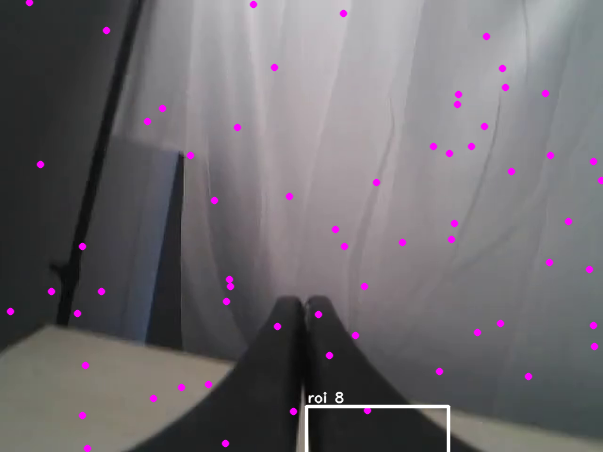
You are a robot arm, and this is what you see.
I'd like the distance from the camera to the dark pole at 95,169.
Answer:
around 83.2 cm
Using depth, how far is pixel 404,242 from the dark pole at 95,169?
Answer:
around 56.3 cm
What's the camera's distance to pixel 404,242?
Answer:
around 81.6 cm
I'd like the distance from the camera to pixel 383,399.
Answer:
around 7.3 cm
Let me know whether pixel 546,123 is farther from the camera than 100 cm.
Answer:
no
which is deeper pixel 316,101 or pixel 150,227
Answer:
pixel 150,227
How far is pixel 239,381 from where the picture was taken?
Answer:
around 7.7 cm
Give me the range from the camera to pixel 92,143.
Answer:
around 95.1 cm
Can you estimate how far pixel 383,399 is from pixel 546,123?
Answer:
around 78.6 cm
